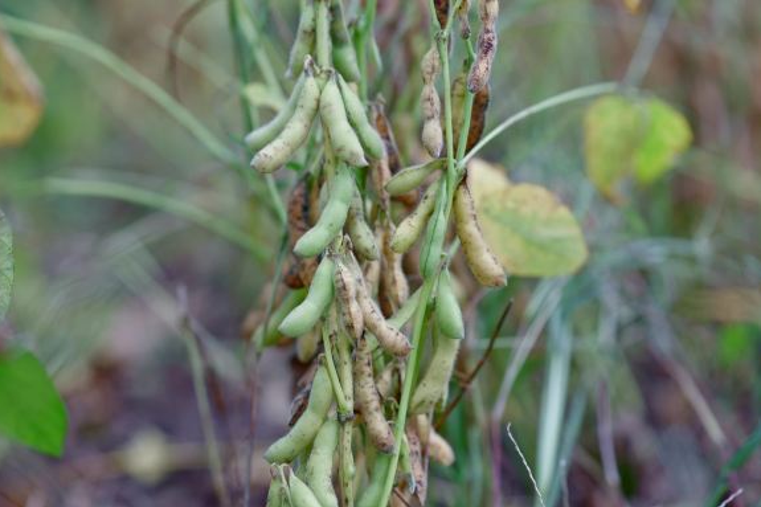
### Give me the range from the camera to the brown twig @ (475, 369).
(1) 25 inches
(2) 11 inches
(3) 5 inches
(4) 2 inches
1

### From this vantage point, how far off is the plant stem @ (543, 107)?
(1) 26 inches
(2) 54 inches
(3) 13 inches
1

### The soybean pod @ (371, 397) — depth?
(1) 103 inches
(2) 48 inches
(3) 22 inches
3

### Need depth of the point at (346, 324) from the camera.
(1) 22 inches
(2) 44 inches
1

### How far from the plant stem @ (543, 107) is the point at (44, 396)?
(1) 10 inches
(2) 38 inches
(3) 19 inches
1

